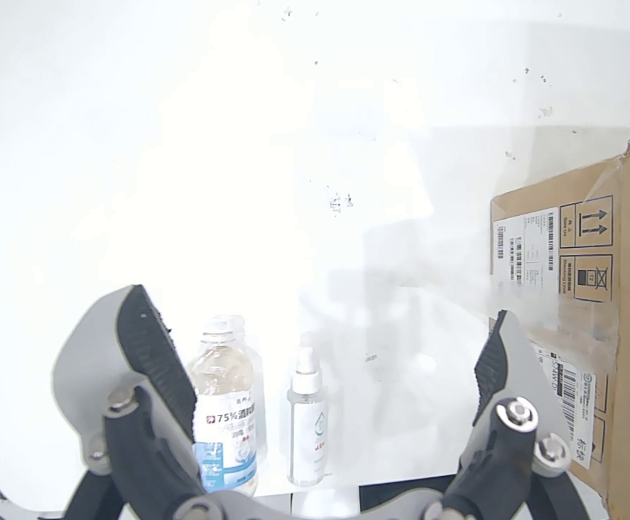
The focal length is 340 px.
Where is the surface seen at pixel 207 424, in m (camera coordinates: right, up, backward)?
(-0.095, -0.145, -0.287)

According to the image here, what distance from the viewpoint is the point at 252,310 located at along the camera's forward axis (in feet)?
1.154

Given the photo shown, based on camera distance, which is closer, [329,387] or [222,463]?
[222,463]

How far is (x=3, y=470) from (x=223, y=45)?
510mm

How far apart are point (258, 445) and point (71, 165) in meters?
0.344

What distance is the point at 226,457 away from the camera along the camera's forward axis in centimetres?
28.8

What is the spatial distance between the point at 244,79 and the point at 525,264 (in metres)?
0.321

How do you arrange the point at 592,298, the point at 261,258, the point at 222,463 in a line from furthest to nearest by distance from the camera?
the point at 261,258, the point at 222,463, the point at 592,298

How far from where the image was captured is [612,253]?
207 millimetres

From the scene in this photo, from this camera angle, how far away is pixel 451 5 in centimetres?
36.0

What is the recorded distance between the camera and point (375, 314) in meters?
0.358

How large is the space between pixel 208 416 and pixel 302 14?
39.5 cm

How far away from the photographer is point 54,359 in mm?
343

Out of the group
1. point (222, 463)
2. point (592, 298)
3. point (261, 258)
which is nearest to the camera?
point (592, 298)

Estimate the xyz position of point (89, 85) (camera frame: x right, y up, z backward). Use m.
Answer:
(-0.221, 0.171, -0.344)

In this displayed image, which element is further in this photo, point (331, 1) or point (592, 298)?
point (331, 1)

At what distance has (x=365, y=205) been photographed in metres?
0.357

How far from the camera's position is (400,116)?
1.175 ft

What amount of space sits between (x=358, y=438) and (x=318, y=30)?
0.428 metres

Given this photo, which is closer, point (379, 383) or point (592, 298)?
point (592, 298)

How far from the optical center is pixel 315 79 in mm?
354

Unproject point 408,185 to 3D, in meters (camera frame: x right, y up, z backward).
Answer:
(0.098, 0.077, -0.359)

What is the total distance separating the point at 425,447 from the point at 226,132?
15.75 inches
